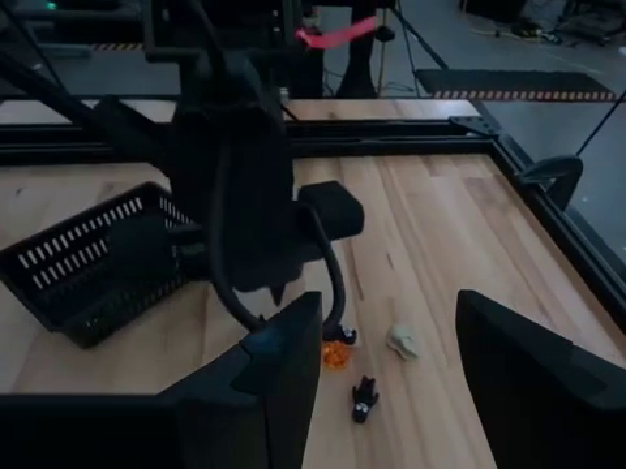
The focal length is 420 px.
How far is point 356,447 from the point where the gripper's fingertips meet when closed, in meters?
0.241

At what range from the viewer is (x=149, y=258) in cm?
29.0

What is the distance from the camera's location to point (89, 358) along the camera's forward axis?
359mm

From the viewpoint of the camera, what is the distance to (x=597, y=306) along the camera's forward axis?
0.409 meters

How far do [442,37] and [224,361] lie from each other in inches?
161.04

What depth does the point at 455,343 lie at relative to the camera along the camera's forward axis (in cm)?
37.4

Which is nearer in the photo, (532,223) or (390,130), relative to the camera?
(532,223)

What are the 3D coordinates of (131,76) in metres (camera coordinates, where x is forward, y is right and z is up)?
(2.729, -1.119, 0.981)

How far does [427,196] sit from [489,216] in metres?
0.082

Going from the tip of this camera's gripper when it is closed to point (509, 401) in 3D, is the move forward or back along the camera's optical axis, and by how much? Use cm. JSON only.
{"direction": "back", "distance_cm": 3.2}

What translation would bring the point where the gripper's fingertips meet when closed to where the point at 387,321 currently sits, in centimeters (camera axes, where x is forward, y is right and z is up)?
(28.5, 5.1, -6.1)

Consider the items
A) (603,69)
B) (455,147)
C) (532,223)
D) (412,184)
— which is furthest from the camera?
(603,69)

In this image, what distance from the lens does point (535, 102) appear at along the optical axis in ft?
9.128

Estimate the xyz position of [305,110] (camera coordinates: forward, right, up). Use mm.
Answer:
(702, -10, 204)

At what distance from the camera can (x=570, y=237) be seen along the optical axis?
0.466m

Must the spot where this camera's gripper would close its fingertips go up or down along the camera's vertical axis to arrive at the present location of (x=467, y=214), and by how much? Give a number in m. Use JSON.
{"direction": "up", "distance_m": 0.045}

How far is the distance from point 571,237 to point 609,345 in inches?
5.45

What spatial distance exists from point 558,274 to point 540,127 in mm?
2471

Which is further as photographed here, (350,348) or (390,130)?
(390,130)

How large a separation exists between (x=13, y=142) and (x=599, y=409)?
27.36 inches

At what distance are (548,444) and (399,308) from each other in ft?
1.132

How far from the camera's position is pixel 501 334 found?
0.257ft

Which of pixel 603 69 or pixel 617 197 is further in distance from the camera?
pixel 603 69

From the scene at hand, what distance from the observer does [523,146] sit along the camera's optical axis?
231.8 cm

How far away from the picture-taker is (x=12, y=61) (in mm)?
495

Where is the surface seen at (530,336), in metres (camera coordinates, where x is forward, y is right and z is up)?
(0.075, 0.040, -0.019)

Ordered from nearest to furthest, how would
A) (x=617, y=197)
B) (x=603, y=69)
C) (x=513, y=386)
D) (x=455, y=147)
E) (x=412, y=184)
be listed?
(x=513, y=386) → (x=412, y=184) → (x=455, y=147) → (x=617, y=197) → (x=603, y=69)
